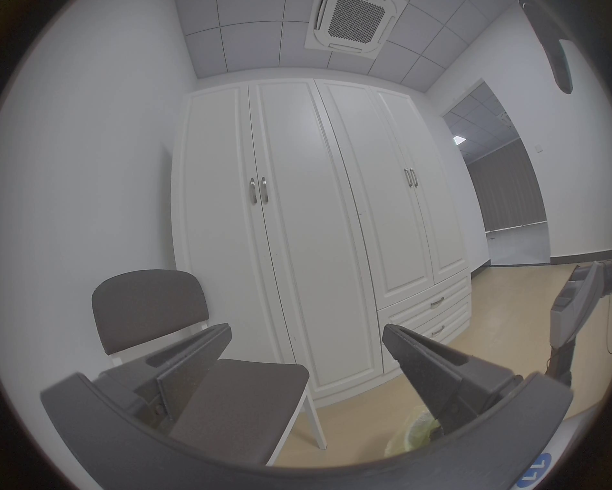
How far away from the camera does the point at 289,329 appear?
62.5cm

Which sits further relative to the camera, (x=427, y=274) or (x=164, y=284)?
(x=427, y=274)

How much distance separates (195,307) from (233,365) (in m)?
0.24

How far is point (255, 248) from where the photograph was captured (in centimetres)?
63.2

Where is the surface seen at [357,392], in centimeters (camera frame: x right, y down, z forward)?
(25.9, 73.9, 65.0)

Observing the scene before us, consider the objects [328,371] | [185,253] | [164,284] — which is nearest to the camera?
[164,284]

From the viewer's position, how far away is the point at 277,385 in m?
0.35

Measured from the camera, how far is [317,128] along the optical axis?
72.7 centimetres

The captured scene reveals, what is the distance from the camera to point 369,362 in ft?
2.19

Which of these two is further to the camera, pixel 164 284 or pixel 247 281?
pixel 247 281

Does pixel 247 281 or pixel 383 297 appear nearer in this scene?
pixel 247 281

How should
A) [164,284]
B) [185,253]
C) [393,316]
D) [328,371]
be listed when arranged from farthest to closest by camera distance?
[393,316] > [328,371] > [185,253] > [164,284]

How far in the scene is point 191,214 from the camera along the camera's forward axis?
599 millimetres

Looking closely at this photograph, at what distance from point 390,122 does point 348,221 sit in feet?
2.45

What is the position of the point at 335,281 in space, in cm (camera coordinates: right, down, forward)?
(11.9, 14.9, 67.3)

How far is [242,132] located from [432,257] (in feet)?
3.79

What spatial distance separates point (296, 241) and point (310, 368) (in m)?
0.55

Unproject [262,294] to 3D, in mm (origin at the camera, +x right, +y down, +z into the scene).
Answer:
(-168, 192, 620)

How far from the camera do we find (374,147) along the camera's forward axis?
774mm

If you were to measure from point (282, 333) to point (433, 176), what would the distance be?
119.9 centimetres

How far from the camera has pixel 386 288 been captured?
0.71 metres

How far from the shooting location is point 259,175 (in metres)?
0.66

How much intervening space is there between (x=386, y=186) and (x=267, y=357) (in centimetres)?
95.4
